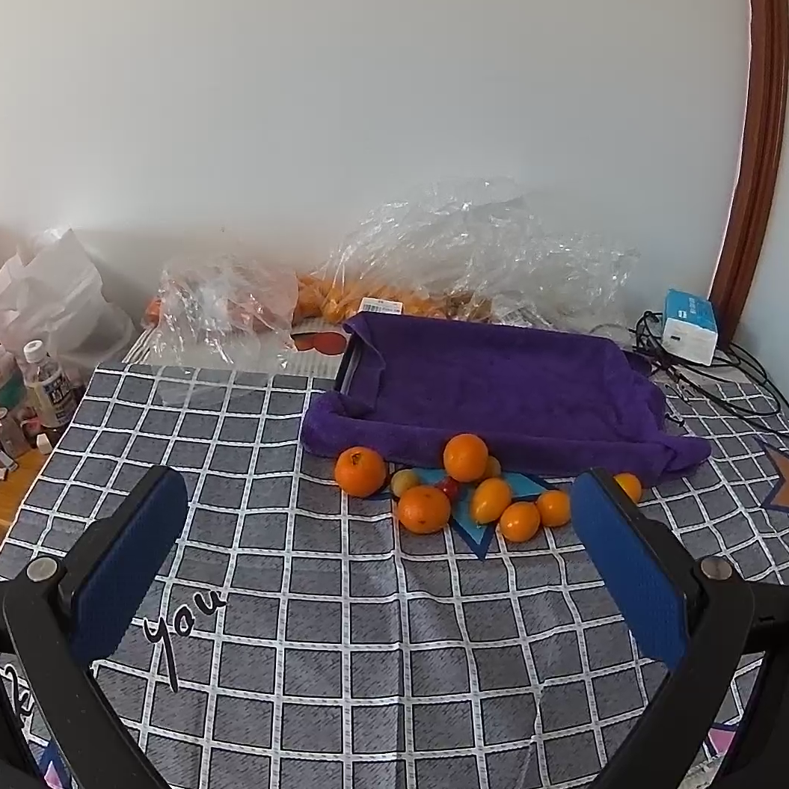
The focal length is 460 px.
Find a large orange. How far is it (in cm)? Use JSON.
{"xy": [422, 509], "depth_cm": 33.0}
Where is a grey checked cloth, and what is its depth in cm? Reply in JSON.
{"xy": [343, 651], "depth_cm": 24.5}
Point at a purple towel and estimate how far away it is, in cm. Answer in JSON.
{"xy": [559, 404], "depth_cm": 47.3}
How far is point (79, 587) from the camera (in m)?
0.057
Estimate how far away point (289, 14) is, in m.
0.505
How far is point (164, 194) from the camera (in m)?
0.626
